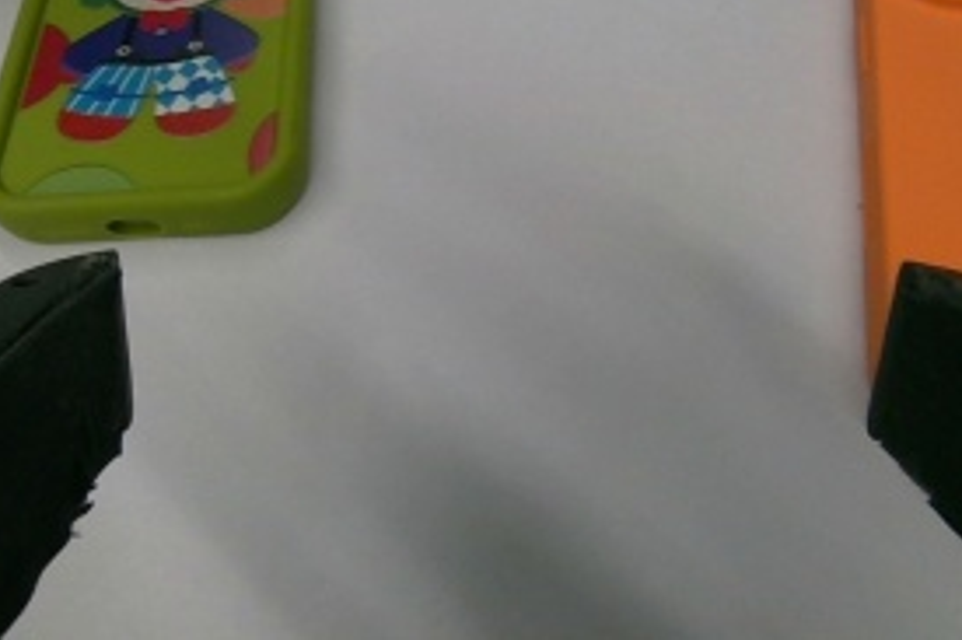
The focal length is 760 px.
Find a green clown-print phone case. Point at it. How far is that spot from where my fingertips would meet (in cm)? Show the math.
Where the fingertips would meet: pixel (484, 264), depth ≈ 11.2 cm
Green clown-print phone case: pixel (148, 124), depth ≈ 17.6 cm
Ahead = object depth - fingertip depth = 17.6 - 11.2 = 6.4 cm
Right of the fingertips ≈ -7.3 cm
Down from the fingertips ≈ -2.9 cm
Total distance = sqrt(ahead^2 + right^2 + down^2) = sqrt(6.4^2 + (-7.3)^2 + (-2.9)^2) = 10.1 cm
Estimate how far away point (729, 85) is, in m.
0.18
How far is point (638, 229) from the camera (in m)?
0.17
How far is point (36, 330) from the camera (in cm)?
7.0
